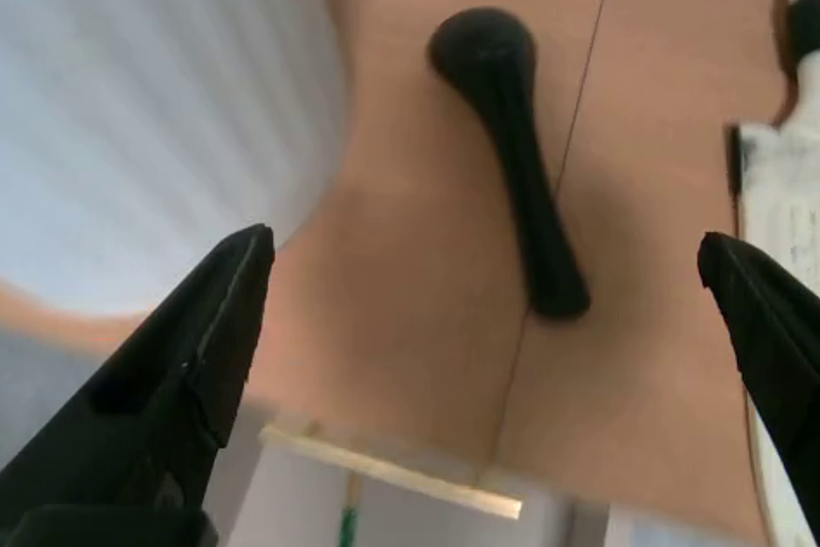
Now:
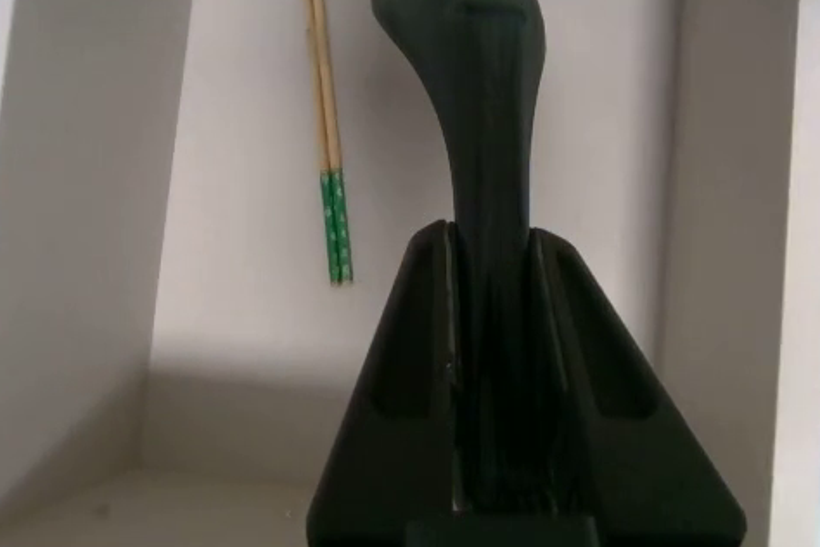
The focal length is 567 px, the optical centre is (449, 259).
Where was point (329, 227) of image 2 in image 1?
out of view
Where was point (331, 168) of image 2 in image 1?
[350, 504]
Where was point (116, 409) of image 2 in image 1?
out of view
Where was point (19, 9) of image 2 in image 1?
hidden
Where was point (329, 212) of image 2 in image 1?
[342, 536]
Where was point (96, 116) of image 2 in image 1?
[222, 472]
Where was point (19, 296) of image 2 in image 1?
out of view
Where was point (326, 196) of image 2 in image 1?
[343, 524]
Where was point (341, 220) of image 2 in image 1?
[349, 544]
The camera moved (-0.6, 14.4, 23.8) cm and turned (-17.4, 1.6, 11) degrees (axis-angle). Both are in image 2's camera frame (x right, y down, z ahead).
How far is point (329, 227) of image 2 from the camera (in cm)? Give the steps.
In image 1: out of view, so can't triangulate
Estimated depth ~ 37.2 cm
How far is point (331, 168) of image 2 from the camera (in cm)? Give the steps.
In image 1: (350, 504)
Lens distortion: small
Without the rotation = (350, 504) rotated by (17.4, -1.6, -11) degrees = (371, 334)
Shift in y = 334 - 168 = 166 px
Pixels from centre = 334 - 259 = 75 px
Depth = (focal length * move down - pixels from centre * move ahead) / shift = (567 * 14.4 - 75 * 23.8) / 166 = (8164.8 - 1785) / 166 = 6379.8 / 166 = 38.4 cm
